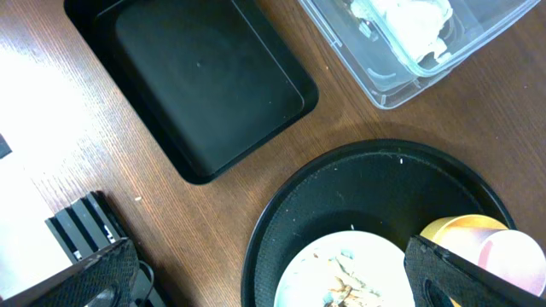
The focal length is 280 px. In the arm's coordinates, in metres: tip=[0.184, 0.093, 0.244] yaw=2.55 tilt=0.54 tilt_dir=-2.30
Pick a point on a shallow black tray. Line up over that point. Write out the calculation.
Shallow black tray: pixel (381, 186)
Spot straight below the gripper: (255, 196)
Offset right in the picture ≈ 0.166 m
Offset up in the picture ≈ 0.015 m
Picture right, in the arm's axes = (cos(yaw), sin(yaw)) = (cos(2.55), sin(2.55)) = (-0.830, 0.558)
Picture up, in the arm's axes = (-sin(yaw), cos(yaw)) = (-0.558, -0.830)
Move = offset right × picture right + offset up × picture up = 0.166 × (-0.830, 0.558) + 0.015 × (-0.558, -0.830) = (-0.146, 0.080) m
New position = tip + move = (0.184, 0.093) + (-0.146, 0.080) = (0.038, 0.173) m
Length of the move = √((-0.146)² + 0.080²) = 0.166 m
Lined up before moving (within 0.02 m)? 0.166 ≥ 0.02, so no
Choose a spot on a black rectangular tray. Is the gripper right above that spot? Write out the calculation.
Black rectangular tray: pixel (211, 78)
Spot straight below the gripper: (255, 196)
Offset right in the picture ≈ -0.059 m
Offset up in the picture ≈ 0.153 m
Picture right, in the arm's axes = (cos(yaw), sin(yaw)) = (cos(2.55), sin(2.55)) = (-0.830, 0.558)
Picture up, in the arm's axes = (-sin(yaw), cos(yaw)) = (-0.558, -0.830)
Move = offset right × picture right + offset up × picture up = -0.059 × (-0.830, 0.558) + 0.153 × (-0.558, -0.830) = (-0.036, -0.160) m
New position = tip + move = (0.184, 0.093) + (-0.036, -0.160) = (0.148, -0.067) m
Length of the move = √((-0.036)² + (-0.160)²) = 0.164 m
Lined up (within 0.02 m)? 0.164 ≥ 0.02, so no
